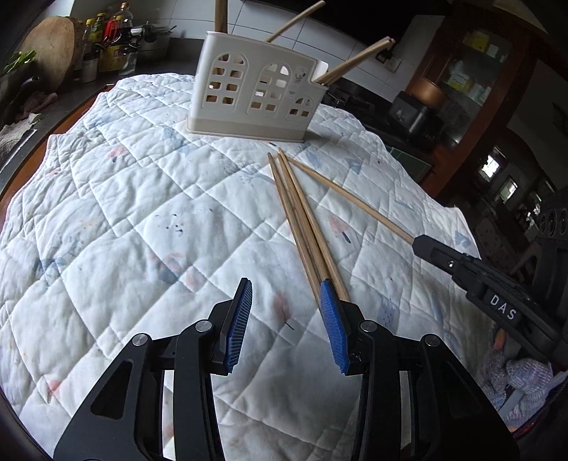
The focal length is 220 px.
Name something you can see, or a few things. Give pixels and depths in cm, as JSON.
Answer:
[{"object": "beige utensil holder", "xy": [256, 95], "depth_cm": 25.1}]

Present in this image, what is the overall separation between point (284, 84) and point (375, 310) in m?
0.290

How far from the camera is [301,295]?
16.3 centimetres

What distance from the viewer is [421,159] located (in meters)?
0.989

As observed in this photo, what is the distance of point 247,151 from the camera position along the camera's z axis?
27.2 cm

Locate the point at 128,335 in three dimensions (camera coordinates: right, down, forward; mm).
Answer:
(-98, 66, 97)

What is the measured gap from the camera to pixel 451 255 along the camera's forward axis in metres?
0.130

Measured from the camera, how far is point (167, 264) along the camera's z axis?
0.140 m

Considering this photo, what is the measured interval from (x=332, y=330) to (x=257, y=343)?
62mm

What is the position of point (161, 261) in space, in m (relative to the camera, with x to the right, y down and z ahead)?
(-0.091, 0.023, 0.139)

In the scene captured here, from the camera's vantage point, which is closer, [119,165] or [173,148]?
[119,165]

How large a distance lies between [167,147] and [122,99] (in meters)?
0.239

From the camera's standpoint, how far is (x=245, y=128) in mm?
287

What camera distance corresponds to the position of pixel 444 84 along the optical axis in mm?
918

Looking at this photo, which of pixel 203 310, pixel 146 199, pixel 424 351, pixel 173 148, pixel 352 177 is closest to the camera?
pixel 424 351

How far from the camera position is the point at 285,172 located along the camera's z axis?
26.3cm

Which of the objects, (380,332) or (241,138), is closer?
(380,332)

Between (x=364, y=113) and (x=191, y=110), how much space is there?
0.951m
